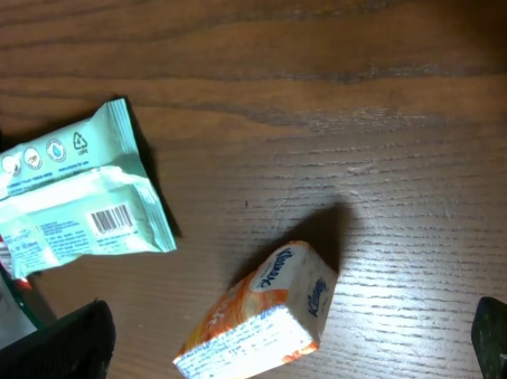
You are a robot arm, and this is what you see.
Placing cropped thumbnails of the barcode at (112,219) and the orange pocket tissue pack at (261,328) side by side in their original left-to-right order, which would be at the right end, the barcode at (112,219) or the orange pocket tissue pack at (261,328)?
The orange pocket tissue pack
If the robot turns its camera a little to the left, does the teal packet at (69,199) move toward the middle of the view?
Yes
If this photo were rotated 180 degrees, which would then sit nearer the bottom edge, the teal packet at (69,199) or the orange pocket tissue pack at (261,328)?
The teal packet
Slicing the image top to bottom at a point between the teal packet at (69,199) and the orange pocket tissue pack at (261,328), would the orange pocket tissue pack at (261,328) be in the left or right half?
Right
